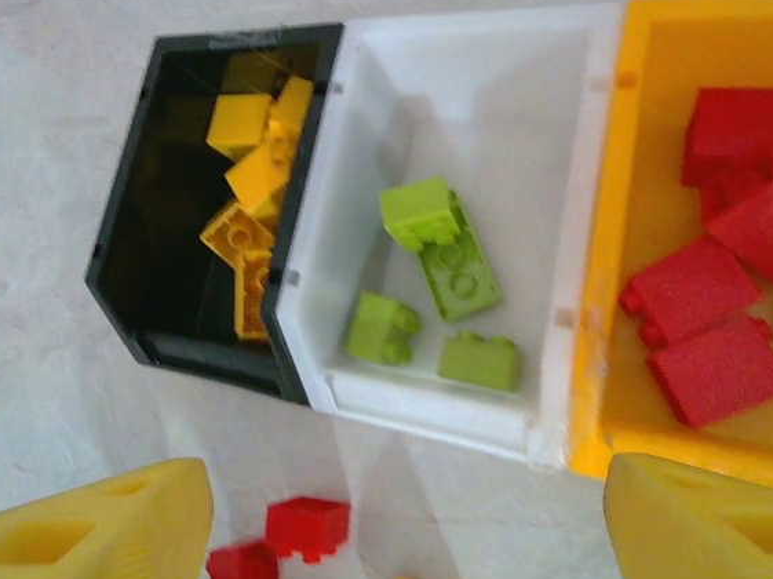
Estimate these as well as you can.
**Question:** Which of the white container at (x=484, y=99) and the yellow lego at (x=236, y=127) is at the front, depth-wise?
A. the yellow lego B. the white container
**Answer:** B

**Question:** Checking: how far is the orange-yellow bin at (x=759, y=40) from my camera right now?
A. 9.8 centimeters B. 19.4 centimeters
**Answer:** B

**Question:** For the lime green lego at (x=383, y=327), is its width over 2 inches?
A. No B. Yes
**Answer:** A

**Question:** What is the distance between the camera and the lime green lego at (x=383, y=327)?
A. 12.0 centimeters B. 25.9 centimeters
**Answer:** B

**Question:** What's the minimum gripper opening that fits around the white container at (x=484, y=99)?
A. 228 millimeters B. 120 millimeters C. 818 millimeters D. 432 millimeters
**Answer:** B

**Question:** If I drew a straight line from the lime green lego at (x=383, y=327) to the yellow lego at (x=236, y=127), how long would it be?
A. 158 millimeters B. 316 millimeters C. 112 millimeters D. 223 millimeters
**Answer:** A

